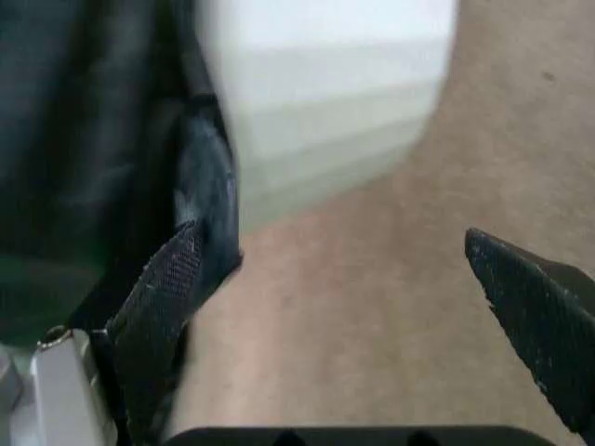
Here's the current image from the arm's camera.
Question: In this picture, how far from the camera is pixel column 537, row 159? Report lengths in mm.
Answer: 369 mm from the camera.

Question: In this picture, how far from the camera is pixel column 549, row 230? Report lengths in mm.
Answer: 339 mm from the camera.

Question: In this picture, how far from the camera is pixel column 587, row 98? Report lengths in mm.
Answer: 353 mm from the camera.

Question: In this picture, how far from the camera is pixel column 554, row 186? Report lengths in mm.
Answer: 349 mm from the camera.

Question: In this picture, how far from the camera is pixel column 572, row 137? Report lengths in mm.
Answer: 351 mm from the camera.

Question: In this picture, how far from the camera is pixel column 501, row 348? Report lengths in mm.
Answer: 337 mm from the camera.

